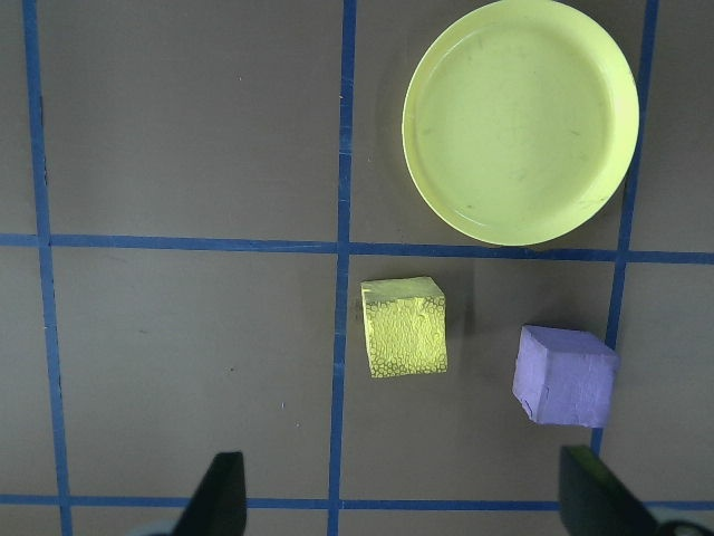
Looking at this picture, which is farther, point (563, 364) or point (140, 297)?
point (140, 297)

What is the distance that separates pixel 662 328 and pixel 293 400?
1.093 feet

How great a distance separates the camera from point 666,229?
43.9 cm

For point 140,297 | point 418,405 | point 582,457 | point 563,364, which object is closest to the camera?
point 582,457

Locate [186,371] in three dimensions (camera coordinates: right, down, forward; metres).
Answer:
(-0.152, 0.091, 0.449)

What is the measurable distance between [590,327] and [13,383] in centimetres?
50.6

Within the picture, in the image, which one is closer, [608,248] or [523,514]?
[608,248]

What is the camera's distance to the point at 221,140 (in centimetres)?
41.2

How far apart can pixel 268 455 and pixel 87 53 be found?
1.199ft

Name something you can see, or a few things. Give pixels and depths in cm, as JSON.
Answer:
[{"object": "yellow plate", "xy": [521, 122], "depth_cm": 41.5}]

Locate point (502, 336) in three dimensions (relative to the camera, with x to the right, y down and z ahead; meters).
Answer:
(0.124, 0.061, 0.453)

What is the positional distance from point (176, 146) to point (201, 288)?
11.7cm

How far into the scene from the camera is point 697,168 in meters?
0.430

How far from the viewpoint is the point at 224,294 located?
0.437 m

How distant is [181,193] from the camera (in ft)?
1.376

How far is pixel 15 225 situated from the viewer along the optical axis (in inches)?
16.52

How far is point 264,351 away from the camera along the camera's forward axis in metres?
0.448

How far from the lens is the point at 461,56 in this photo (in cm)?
40.2
